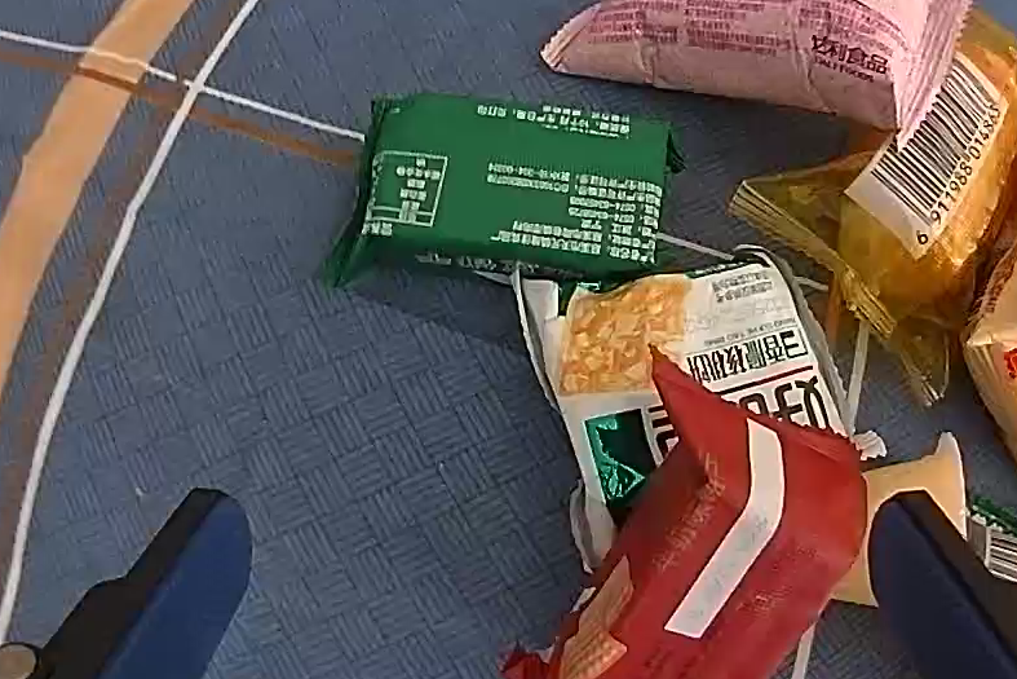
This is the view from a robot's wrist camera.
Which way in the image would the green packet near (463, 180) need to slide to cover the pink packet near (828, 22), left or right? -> right
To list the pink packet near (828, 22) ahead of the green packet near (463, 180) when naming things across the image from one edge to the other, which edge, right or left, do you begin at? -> right
